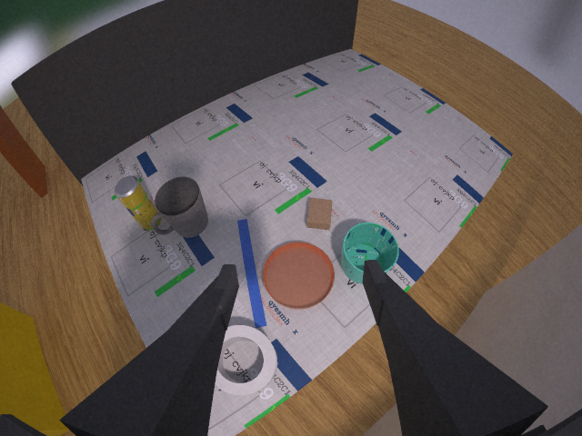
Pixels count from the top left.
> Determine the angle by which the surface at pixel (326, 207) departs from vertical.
90 degrees
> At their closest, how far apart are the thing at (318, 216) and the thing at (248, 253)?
11.6 centimetres
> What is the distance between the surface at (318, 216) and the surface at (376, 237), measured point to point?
12.2 centimetres
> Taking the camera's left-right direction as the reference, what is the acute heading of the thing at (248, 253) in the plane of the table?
77 degrees
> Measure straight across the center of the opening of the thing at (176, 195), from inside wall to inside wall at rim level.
9.0 centimetres
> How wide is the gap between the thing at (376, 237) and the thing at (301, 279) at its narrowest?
1.7 centimetres
